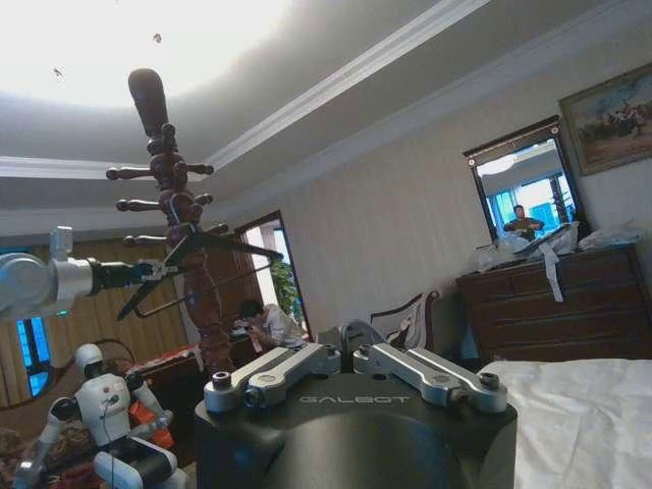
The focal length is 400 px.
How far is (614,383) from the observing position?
3.997 feet

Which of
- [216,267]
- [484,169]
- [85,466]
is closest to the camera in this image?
[85,466]

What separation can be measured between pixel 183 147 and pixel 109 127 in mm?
806

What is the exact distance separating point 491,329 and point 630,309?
88.4 centimetres

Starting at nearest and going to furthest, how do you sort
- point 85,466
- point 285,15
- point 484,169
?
1. point 285,15
2. point 85,466
3. point 484,169

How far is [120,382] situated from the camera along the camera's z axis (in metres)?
2.515

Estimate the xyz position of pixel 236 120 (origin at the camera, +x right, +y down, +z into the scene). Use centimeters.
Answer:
(-71.5, -108.3, 339.6)

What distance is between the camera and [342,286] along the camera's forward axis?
4493 mm

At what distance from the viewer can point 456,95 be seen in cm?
347.9

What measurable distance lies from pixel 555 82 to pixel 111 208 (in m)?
4.457

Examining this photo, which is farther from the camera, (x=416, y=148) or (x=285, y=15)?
(x=416, y=148)

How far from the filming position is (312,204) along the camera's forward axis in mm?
4654

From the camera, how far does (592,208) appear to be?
2.941 meters

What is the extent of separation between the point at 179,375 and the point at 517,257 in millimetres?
2778

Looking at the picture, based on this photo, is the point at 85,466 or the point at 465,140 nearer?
the point at 85,466

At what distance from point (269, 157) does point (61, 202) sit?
2.066m

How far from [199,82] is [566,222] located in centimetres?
286.7

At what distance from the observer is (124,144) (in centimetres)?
321.4

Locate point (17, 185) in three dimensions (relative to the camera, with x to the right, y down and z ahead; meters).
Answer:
(-2.423, -0.495, 3.163)

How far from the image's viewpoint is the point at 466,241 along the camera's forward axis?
3.566 meters

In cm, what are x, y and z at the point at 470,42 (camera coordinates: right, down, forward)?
(105.9, -145.7, 280.2)

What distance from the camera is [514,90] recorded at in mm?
3183

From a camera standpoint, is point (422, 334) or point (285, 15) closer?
point (285, 15)
